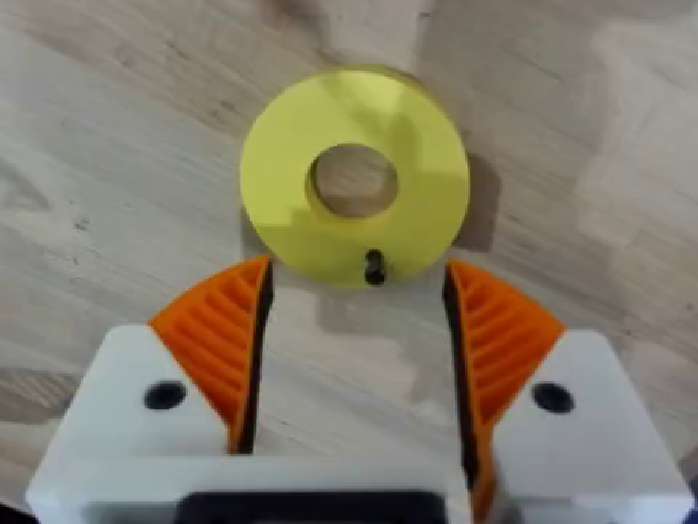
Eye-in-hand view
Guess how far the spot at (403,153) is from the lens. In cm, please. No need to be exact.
20 cm
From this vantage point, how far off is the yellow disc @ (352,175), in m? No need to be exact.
0.22 m
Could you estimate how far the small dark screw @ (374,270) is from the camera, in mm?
208 mm
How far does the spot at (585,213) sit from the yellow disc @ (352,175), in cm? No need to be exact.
10 cm
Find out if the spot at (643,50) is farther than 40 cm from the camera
no
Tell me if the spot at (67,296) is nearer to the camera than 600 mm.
yes
